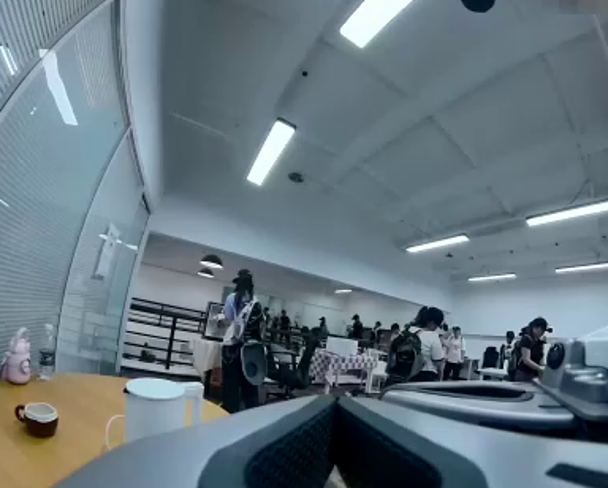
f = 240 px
The actual distance between the kettle located at (154,409) and point (148,254) is close to 21.3 feet.
Looking through the camera, the kettle located at (154,409) is about 1.3 feet away.
The photo places point (220,114) at a depth of 10.2 feet.
Along the optical axis, point (358,285) is offset behind point (247,371) by 9.2 feet.
The depth of point (334,80) is 8.0 feet.
Comparing point (148,254) with point (539,221), the nearer to the camera is point (539,221).
Looking through the camera, point (176,289) is about 19.8 feet away.
